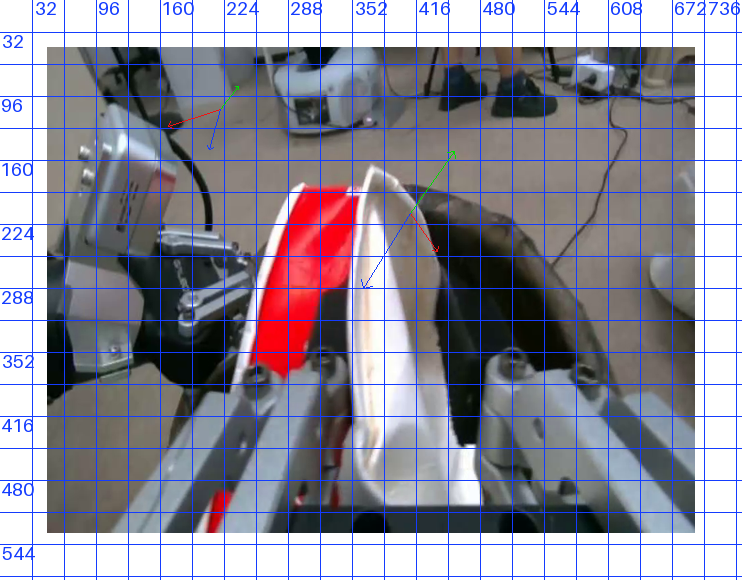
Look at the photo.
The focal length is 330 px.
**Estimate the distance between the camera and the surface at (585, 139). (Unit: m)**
1.30

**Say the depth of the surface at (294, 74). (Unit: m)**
1.64

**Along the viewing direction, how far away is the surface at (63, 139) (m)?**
1.44

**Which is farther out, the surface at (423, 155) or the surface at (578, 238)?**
surface at (423, 155)

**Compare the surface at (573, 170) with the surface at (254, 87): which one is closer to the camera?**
surface at (573, 170)

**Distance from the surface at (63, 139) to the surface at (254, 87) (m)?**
1.36

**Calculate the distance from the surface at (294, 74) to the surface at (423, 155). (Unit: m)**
0.74

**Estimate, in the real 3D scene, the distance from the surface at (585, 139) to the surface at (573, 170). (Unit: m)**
0.21

